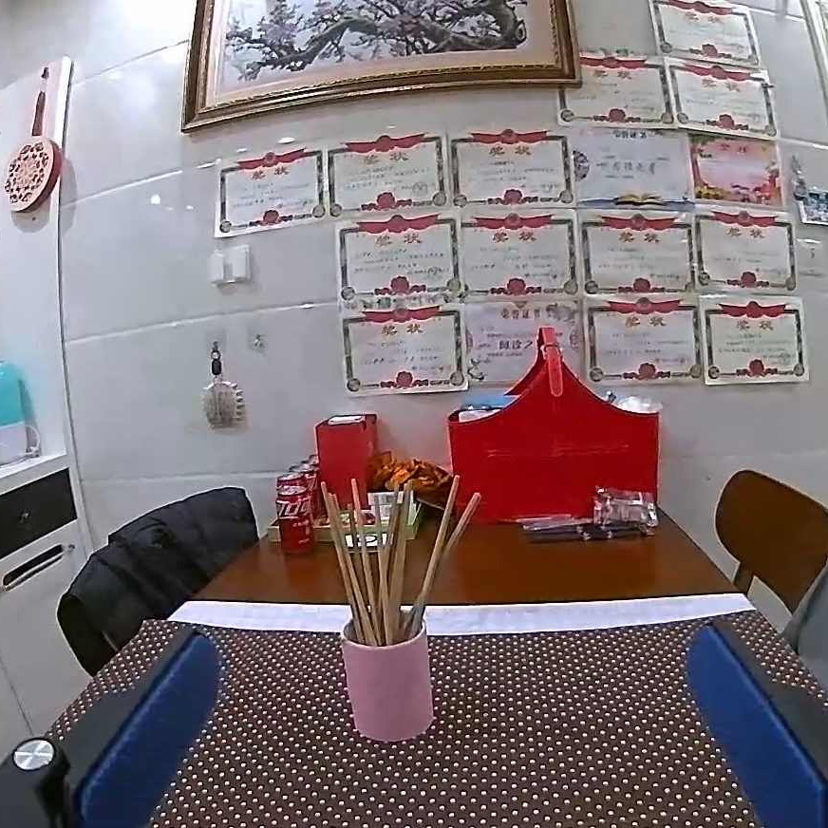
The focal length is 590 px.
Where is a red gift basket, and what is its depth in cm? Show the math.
Location: (536, 459)
Endpoints: (485, 521), (607, 402)
Size in pixels = √((607 - 485)² + (521 - 402)²) = 170 px
True size ≈ 33.3 cm
Depth = focal length · true size / size in pixels = 590 · 33.3 / 170 = 115.6 cm
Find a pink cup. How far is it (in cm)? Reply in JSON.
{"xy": [389, 690], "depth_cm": 50.6}
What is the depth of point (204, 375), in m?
1.338
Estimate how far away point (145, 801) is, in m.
0.080
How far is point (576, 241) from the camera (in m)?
1.215
